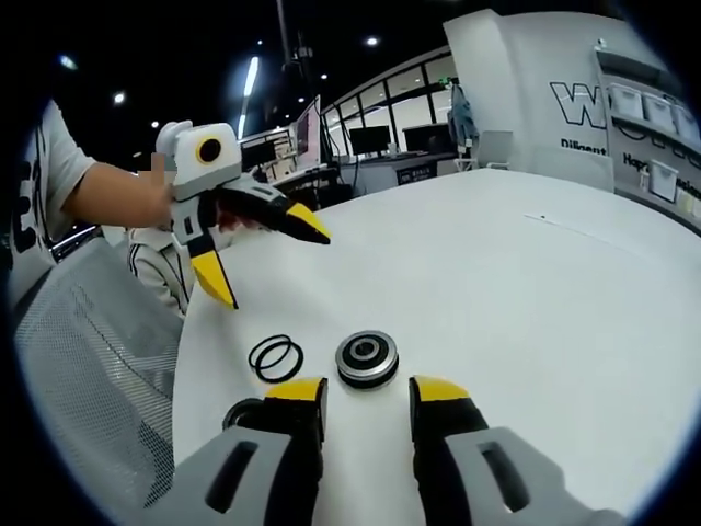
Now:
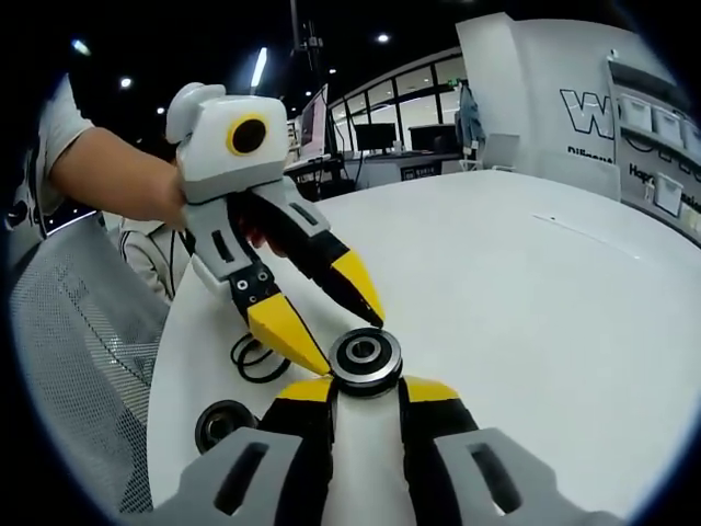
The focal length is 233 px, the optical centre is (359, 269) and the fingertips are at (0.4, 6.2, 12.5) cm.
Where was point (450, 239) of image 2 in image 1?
[444, 244]
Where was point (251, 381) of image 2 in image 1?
[268, 382]
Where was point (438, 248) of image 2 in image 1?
[432, 253]
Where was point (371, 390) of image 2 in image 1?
[372, 383]
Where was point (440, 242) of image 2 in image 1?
[434, 247]
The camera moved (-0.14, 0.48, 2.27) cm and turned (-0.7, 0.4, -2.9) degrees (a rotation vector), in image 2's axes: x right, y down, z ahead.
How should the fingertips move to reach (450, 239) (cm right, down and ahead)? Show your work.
In image 1: (444, 244)
Lens distortion: small
Corrected for the turn = (444, 244) rotated by (0.7, -0.4, 2.9) degrees = (443, 245)
Parallax in x = 443 - 450 = -7 px, too small to triangulate
Depth by eye ≈ 28.2 cm
Right of the camera ≈ 11.7 cm
Down from the camera ≈ -3.9 cm
From the fingertips = (right, down, depth) - fingertips = (11.7, -3.9, 28.2) - (0.4, 6.2, 12.5) = (11.3, -10.1, 15.7) cm
Would the fingertips close on that exact spot? no
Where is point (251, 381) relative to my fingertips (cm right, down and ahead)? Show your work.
In image 1: (268, 382)
Lens distortion: too large to triangulate
Depth by eye ≈ 13.3 cm
Right of the camera ≈ -7.4 cm
Down from the camera ≈ 7.7 cm
From the fingertips = (right, down, depth) - fingertips = (-7.4, 7.7, 13.3) - (0.4, 6.2, 12.5) = (-7.8, 1.5, 0.8) cm
Would the fingertips close on that exact spot? no
